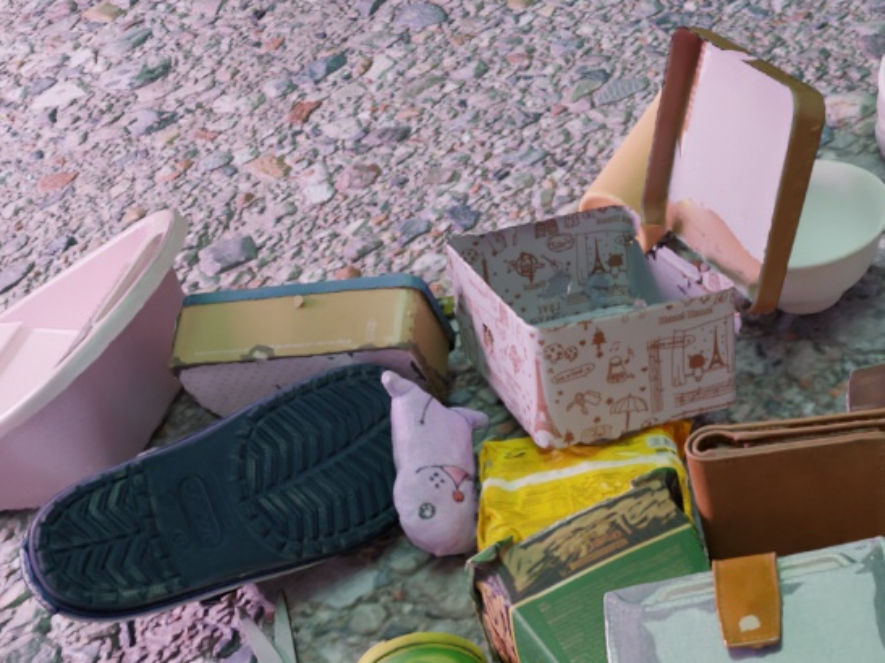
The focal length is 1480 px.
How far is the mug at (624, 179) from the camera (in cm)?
105.2
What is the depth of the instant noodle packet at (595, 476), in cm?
85.2
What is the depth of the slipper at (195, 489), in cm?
87.4
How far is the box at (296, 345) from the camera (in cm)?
95.7
